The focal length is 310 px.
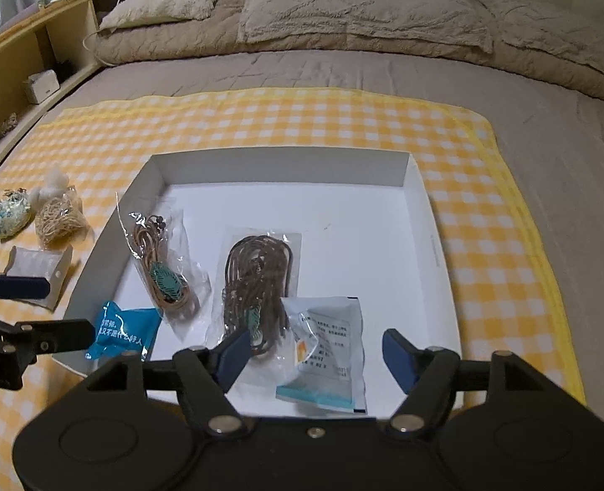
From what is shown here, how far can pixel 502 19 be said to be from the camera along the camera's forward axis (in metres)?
0.607

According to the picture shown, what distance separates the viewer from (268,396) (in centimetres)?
21.7

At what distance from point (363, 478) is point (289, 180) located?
0.348 m

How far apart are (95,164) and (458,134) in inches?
24.05

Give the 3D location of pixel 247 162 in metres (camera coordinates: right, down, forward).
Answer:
(-0.064, -0.098, 0.355)

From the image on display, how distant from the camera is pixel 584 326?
22.4 cm

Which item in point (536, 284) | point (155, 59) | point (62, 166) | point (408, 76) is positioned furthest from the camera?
point (155, 59)

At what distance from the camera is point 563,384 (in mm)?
190

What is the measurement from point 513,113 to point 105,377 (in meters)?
0.720

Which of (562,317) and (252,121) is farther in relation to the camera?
(252,121)

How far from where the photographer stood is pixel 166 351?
0.801ft

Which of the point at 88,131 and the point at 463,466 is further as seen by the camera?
the point at 88,131

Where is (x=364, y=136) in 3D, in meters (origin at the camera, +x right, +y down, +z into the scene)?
(0.089, -0.160, 0.431)

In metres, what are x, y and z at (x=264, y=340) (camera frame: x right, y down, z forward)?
(-0.030, 0.075, 0.238)

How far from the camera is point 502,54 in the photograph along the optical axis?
2.039 ft

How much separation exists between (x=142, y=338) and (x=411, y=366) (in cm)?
23.6

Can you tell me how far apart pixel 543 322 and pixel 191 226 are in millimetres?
389

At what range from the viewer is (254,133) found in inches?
17.64

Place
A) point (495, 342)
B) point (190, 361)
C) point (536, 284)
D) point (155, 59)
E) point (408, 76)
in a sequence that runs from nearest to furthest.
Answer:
point (190, 361)
point (495, 342)
point (536, 284)
point (408, 76)
point (155, 59)

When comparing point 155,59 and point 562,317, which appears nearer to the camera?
point 562,317

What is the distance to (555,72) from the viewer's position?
597 millimetres

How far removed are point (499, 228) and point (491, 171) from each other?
117 millimetres

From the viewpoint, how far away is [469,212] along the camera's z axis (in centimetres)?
33.3
